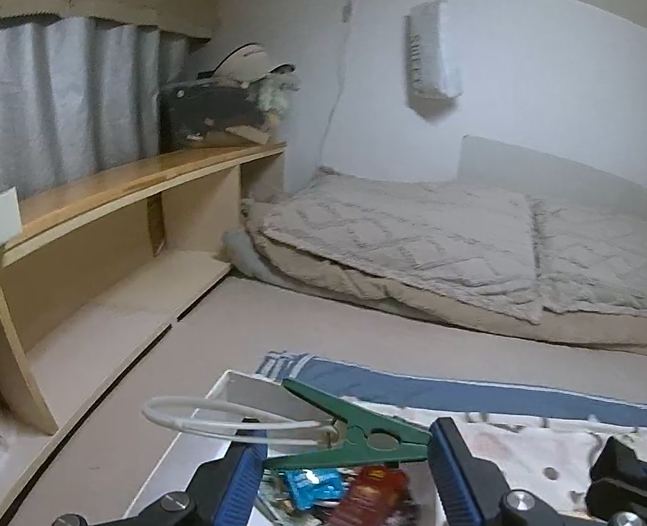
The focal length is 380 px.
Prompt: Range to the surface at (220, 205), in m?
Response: 0.974

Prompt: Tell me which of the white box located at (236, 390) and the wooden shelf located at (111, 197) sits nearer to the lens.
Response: white box

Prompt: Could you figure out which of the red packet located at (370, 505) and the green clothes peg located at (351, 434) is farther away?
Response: red packet

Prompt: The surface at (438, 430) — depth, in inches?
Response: 4.0

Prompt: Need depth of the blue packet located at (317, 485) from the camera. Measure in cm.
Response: 37.1

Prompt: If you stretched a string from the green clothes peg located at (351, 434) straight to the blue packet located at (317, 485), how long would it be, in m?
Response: 0.327

